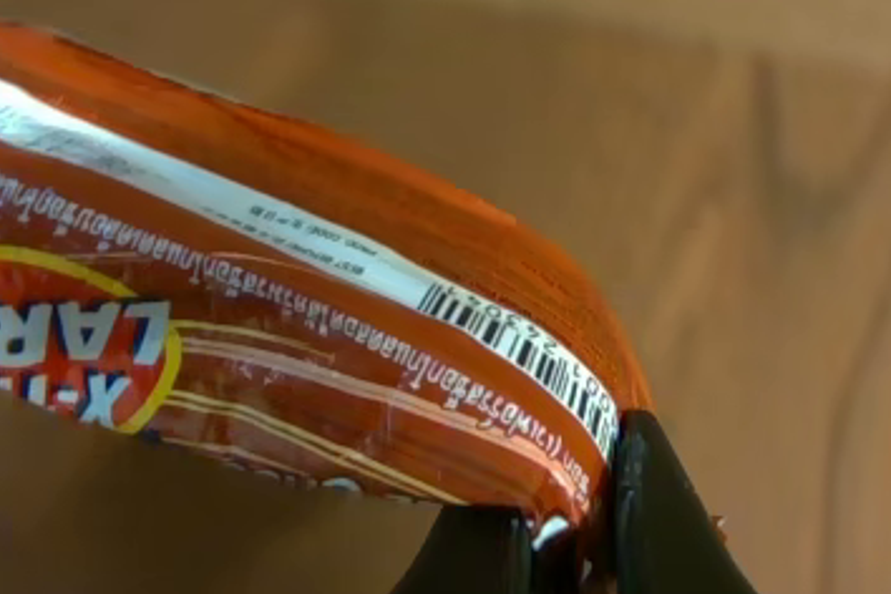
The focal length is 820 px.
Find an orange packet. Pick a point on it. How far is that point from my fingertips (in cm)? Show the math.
Where the fingertips would meet: at (567, 495), depth ~ 9.5 cm
Orange packet: at (127, 245), depth ~ 6.6 cm
Ahead = object depth - fingertip depth = 6.6 - 9.5 = -2.9 cm
Right of the fingertips ~ -3.6 cm
Down from the fingertips ~ -3.1 cm
Distance = sqrt(ahead**2 + right**2 + down**2) = sqrt((-2.9)**2 + (-3.6)**2 + (-3.1)**2) = 5.6 cm
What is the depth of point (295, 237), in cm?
7.0
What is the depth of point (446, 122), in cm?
35.0
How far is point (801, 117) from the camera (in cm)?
34.7
